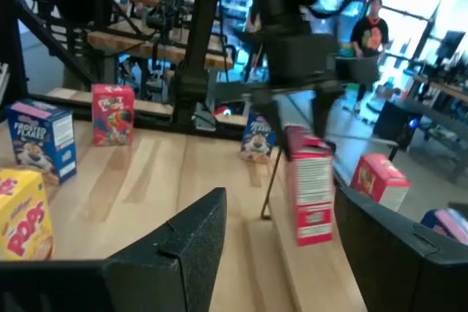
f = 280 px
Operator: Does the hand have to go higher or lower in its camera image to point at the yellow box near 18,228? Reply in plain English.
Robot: In this camera frame, the fingers aim at the yellow box near 18,228 once they move down.
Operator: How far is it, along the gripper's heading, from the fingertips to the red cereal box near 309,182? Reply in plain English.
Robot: The fingertips would draw level with the red cereal box near 309,182 after a forward move of 173 millimeters.
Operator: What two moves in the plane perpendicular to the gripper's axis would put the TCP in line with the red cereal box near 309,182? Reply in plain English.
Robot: To line the gripper up with the red cereal box near 309,182 in its own frame, it should move 40 millimeters right and 77 millimeters down.
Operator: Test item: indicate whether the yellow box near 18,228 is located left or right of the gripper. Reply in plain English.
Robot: The lateral correction needed for the yellow box near 18,228 is to the left.
